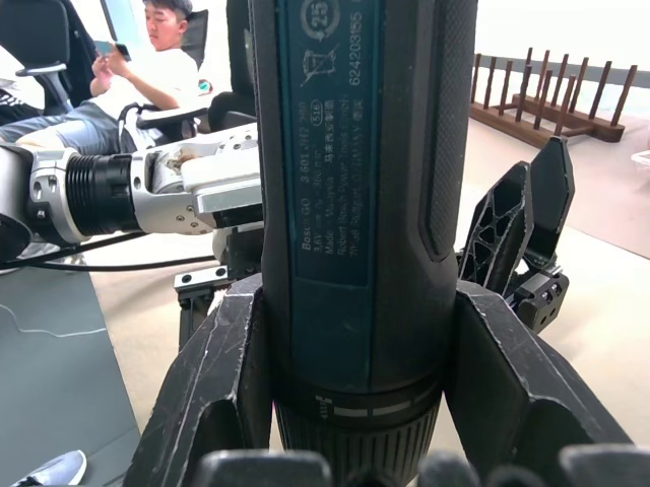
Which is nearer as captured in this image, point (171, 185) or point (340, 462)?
point (340, 462)

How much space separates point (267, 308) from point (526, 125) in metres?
0.571

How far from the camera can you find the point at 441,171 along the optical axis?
0.207ft

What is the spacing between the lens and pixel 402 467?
8.2 cm

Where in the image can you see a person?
(152,75)

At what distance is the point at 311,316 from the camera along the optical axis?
0.070 metres

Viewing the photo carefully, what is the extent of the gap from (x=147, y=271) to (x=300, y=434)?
0.310 meters

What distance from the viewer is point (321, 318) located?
0.227ft

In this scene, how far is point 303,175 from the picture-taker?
6.3 cm

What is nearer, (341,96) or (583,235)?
(341,96)

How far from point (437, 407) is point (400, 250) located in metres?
0.041

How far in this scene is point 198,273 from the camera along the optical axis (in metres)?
0.218

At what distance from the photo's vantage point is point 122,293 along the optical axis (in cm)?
32.9

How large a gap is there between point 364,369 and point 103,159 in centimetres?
25.8

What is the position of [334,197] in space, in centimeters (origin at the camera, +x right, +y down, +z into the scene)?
(0.2, -0.7, 6.3)

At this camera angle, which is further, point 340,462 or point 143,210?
point 143,210

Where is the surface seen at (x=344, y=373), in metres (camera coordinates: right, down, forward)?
(0.004, 0.024, 0.072)

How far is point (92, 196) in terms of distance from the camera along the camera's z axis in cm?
25.3
